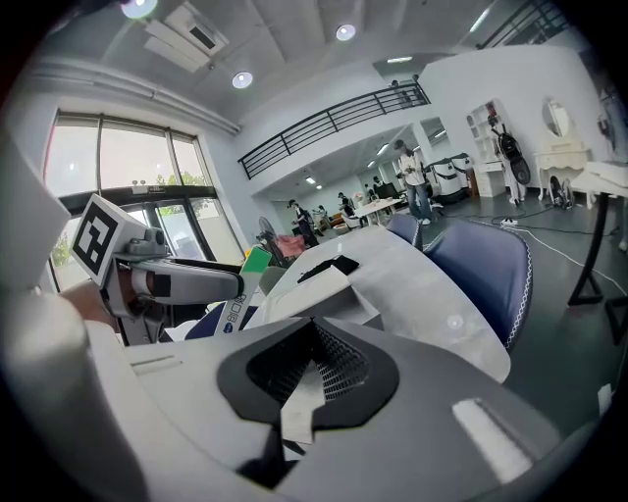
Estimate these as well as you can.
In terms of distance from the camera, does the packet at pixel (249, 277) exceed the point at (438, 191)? Nope.
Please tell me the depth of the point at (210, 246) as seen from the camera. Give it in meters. Around 2.804 m.
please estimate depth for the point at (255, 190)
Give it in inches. Around 160.6 in.
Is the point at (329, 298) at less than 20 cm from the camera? Nope.
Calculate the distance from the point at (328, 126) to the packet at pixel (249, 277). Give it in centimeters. Around 445.6 cm.
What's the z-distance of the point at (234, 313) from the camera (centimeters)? Around 12.7 cm.
